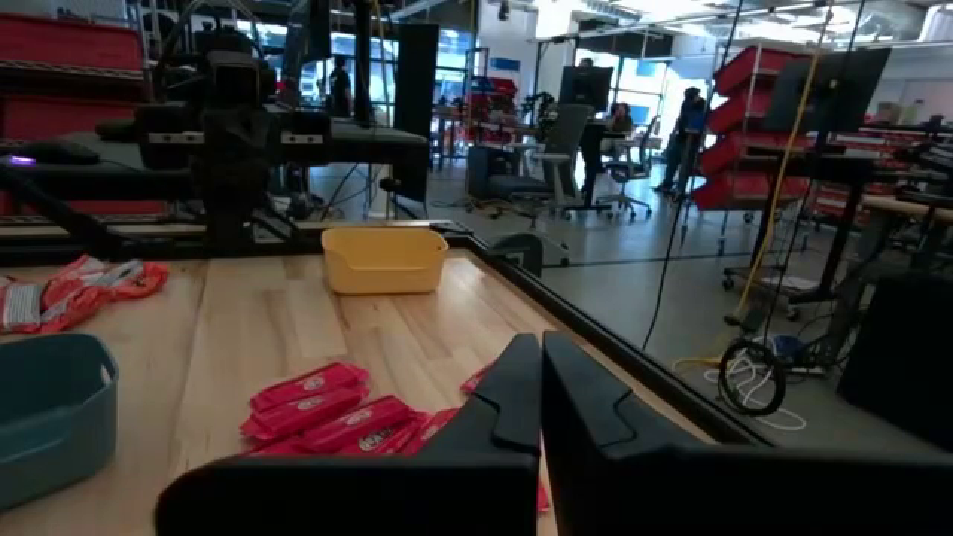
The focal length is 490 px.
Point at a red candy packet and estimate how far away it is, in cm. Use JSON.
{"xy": [338, 374], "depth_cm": 40.7}
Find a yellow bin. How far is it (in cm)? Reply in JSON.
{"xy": [381, 259], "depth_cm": 60.4}
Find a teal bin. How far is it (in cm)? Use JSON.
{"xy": [57, 367], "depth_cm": 33.4}
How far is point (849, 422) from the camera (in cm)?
192.7
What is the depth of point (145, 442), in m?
0.323
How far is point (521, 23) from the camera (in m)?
4.493
